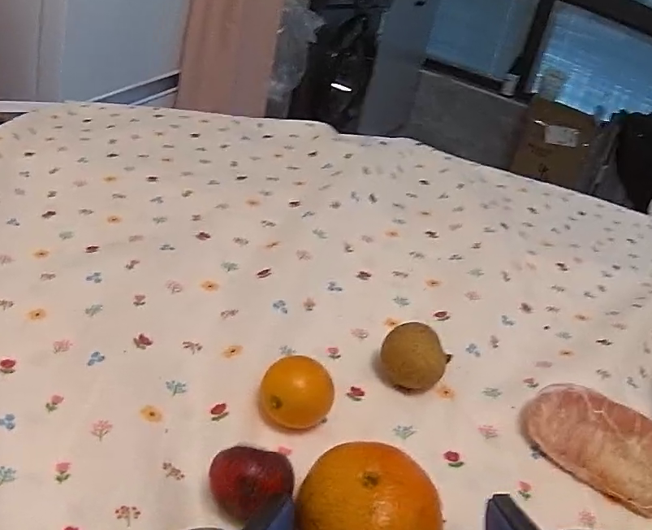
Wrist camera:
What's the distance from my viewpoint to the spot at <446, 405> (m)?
Around 0.23 metres.
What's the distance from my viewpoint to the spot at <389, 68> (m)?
Around 2.30 metres.
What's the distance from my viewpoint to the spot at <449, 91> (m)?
Around 2.70 metres.
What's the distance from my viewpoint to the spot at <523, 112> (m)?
Around 2.55 metres.
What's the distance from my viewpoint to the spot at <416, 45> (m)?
Around 2.50 metres.
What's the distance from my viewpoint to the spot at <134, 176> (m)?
Around 0.36 metres.
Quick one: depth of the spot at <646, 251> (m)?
Around 0.43 metres.
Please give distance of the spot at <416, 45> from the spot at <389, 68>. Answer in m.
Around 0.30 metres.
